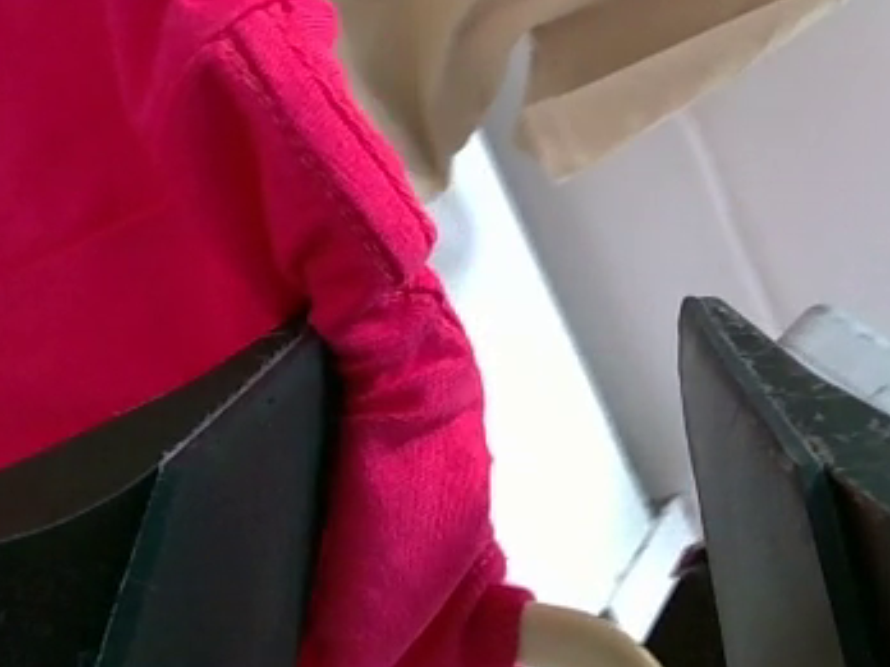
**Q: lateral offset of the t-shirt at (x=52, y=152) from the end effector's fingertips. No need to be exact. Write numbers in words.**
Left seven centimetres.

**I need the approach-axis distance from the fingertips to the t-shirt at (x=52, y=152). No need to be exact. Write numbers in words.**
Two centimetres.

